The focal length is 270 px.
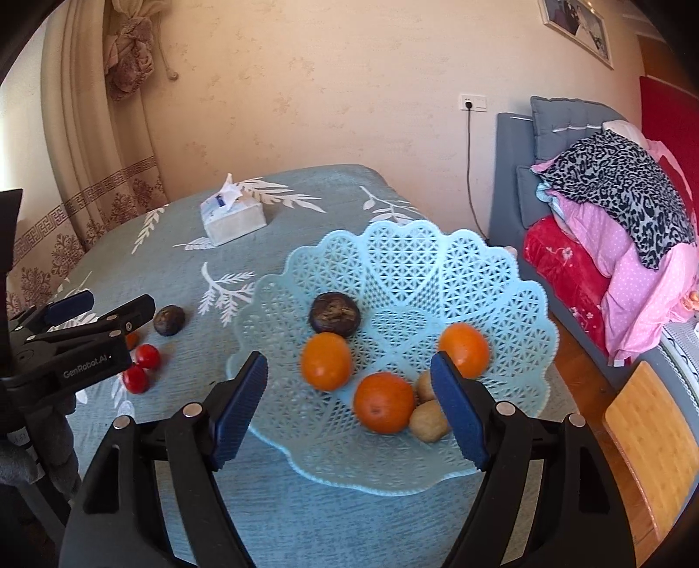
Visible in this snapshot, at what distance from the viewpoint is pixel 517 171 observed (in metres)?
1.093

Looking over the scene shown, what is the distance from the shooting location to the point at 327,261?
24.8 cm

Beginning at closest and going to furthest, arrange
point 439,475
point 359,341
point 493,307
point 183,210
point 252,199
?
point 439,475 < point 493,307 < point 359,341 < point 252,199 < point 183,210

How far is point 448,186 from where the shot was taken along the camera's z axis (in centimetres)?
129.5

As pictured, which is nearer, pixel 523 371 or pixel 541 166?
pixel 523 371

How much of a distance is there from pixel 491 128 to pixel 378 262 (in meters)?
1.429

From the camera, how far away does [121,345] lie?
3.82 inches

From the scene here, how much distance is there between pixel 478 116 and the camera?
3.528ft

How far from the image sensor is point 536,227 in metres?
1.089

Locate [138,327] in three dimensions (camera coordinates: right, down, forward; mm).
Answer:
(-136, 26, 136)

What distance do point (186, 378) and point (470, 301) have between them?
260 millimetres

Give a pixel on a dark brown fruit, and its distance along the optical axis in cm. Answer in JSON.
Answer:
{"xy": [334, 308], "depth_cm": 21.1}

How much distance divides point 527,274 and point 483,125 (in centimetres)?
83.7

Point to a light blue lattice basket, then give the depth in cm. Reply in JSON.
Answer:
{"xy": [459, 245], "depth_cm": 21.8}

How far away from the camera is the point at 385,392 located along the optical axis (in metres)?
0.145

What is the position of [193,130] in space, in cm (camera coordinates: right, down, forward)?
(-66.7, -68.6, 89.6)

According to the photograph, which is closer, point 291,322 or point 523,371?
point 523,371

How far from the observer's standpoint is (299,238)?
367mm

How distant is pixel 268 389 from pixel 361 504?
94 millimetres
